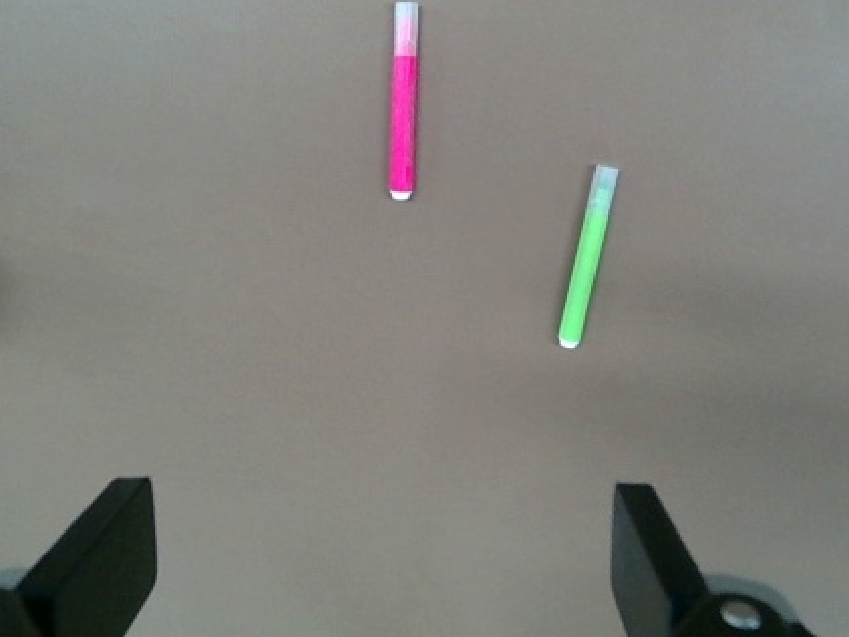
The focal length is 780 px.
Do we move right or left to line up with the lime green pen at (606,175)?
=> right
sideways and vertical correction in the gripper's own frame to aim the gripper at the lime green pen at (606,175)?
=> 12.6 centimeters right, then 4.7 centimeters up
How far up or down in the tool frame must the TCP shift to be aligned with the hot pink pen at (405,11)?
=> 15.6 centimeters up
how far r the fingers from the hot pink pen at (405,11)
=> 40.4 centimeters
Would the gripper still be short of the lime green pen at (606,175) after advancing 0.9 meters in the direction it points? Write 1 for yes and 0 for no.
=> 0
